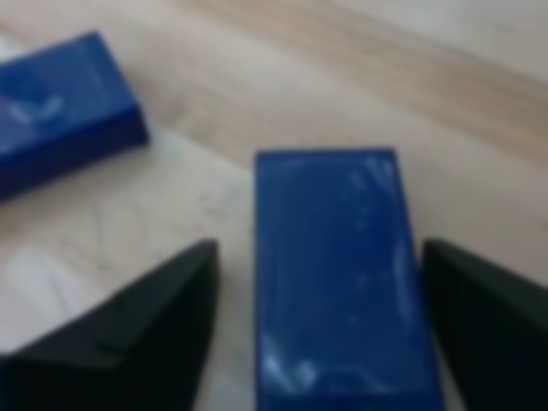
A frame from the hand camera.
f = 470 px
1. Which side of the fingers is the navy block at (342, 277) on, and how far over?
0.2cm right
